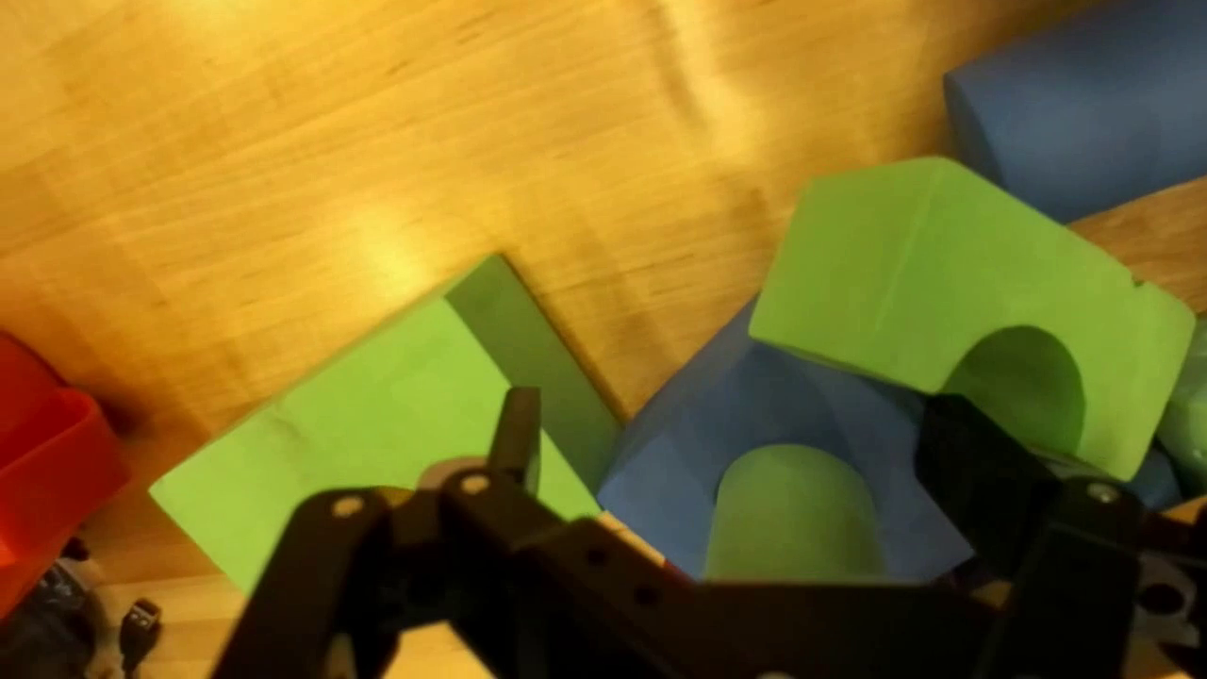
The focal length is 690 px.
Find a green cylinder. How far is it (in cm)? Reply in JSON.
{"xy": [797, 519], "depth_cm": 14.0}
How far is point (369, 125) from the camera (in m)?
0.201
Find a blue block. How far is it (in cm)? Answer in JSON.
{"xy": [675, 438], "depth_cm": 17.5}
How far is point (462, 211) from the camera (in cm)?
20.5
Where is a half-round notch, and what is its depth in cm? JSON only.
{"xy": [1029, 384], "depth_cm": 14.0}
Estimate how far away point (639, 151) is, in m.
0.184
